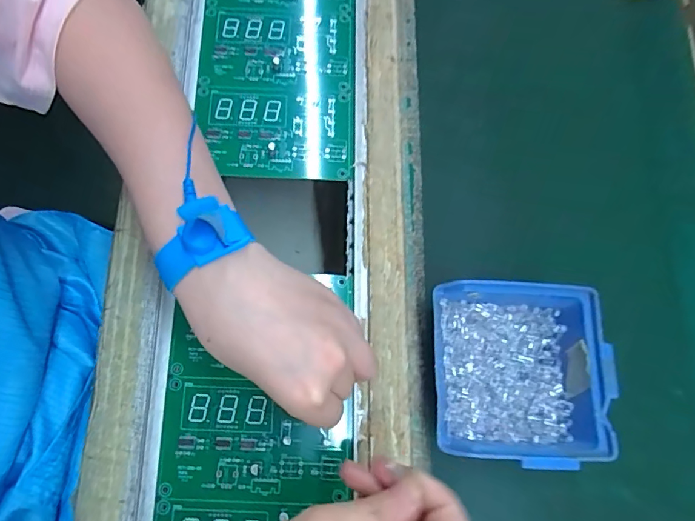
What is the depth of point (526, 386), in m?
0.269
